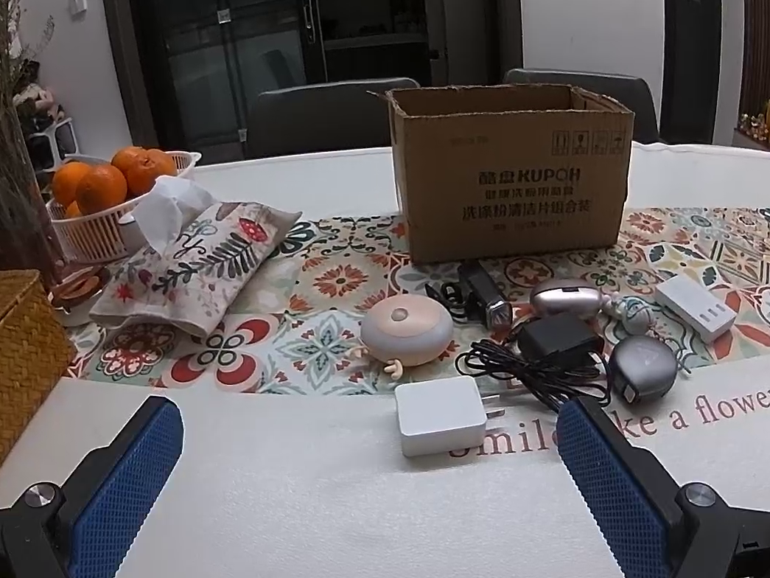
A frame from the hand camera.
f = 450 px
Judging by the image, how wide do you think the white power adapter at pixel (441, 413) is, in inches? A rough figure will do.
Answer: 2 in
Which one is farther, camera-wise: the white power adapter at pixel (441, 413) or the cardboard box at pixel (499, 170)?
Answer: the cardboard box
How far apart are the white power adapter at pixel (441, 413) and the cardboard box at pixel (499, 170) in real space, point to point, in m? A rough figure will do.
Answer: 0.23 m
